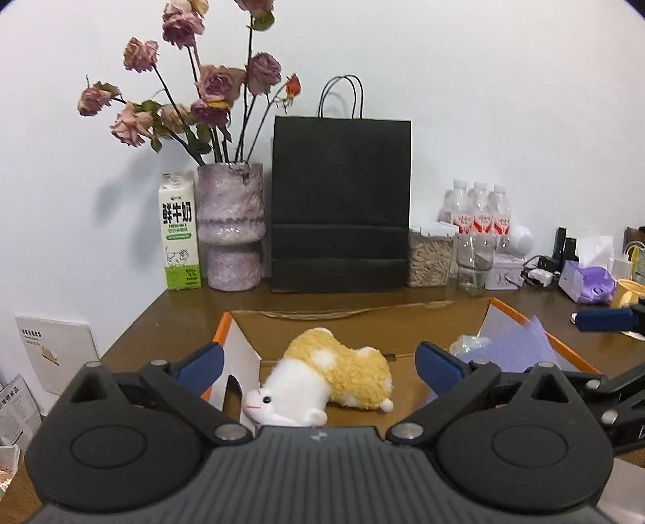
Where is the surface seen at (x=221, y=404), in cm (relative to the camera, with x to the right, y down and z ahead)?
(-7.3, 9.9, 19.8)

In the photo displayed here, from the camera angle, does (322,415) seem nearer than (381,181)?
Yes

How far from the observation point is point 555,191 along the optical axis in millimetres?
652

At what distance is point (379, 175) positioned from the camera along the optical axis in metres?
0.51

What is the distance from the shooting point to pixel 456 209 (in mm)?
618

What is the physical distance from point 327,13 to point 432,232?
0.55m

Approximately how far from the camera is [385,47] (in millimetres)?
532

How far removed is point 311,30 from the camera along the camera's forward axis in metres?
0.51

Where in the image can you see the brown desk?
(194, 306)

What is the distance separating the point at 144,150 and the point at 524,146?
94.6 cm

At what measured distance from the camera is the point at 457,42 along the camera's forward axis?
52.6cm

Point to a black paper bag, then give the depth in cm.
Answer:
[341,206], 53.0 cm

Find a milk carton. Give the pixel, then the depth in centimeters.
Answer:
(179,232), 53.2 centimeters

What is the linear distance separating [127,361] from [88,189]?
53.3 centimetres

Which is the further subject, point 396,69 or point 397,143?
point 396,69

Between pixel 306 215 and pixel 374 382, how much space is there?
1.154 feet

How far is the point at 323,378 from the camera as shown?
0.24m

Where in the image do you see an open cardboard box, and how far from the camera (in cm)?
(363, 319), 33.0 cm

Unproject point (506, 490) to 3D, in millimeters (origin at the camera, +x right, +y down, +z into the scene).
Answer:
(33, 40, 35)

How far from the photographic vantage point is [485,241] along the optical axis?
0.61 metres

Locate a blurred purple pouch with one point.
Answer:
(520, 343)
